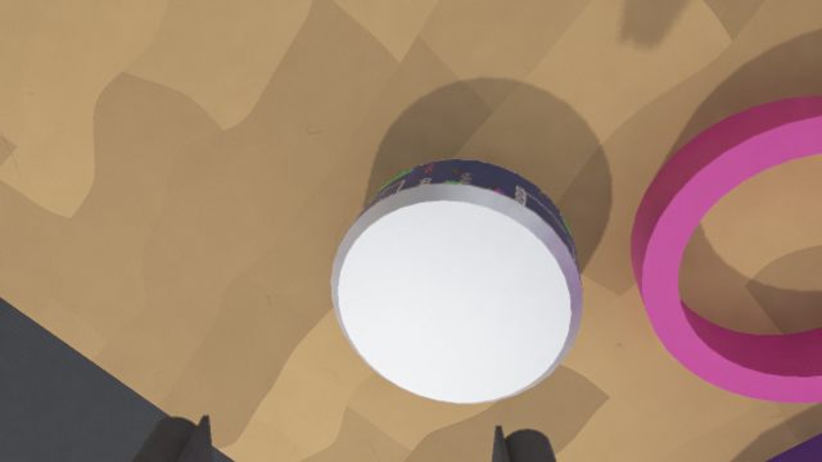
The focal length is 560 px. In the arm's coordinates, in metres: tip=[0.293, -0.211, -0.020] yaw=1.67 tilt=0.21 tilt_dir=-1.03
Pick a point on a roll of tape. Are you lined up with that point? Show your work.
Roll of tape: pixel (672, 225)
Where the gripper would land: (411, 297)
Gap right in the image ≈ 0.077 m
Gap up in the image ≈ 0.031 m
Image right, in the arm's axes = (cos(yaw), sin(yaw)) = (cos(1.67), sin(1.67)) = (-0.099, 0.995)
Image up, in the arm's axes = (-sin(yaw), cos(yaw)) = (-0.995, -0.099)
Move = gap right × image right + gap up × image up = 0.077 × (-0.099, 0.995) + 0.031 × (-0.995, -0.099) = (-0.038, 0.074) m
Goal = tip + move = (0.293, -0.211) + (-0.038, 0.074) = (0.255, -0.137) m
Length of the move = √((-0.038)² + 0.074²) = 0.083 m
Lined up (within 0.02 m)? 0.083 ≥ 0.02, so no
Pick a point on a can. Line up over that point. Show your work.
Can: pixel (459, 282)
Where the gripper would land: (411, 297)
Gap right in the image ≈ 0.015 m
Gap up in the image ≈ 0.008 m
Image right, in the arm's axes = (cos(yaw), sin(yaw)) = (cos(1.67), sin(1.67)) = (-0.099, 0.995)
Image up, in the arm's axes = (-sin(yaw), cos(yaw)) = (-0.995, -0.099)
Move = gap right × image right + gap up × image up = 0.015 × (-0.099, 0.995) + 0.008 × (-0.995, -0.099) = (-0.009, 0.014) m
Goal = tip + move = (0.293, -0.211) + (-0.009, 0.014) = (0.284, -0.197) m
Length of the move = √((-0.009)² + 0.014²) = 0.017 m
Lined up already (within 0.02 m)? 0.017 < 0.02, so yes
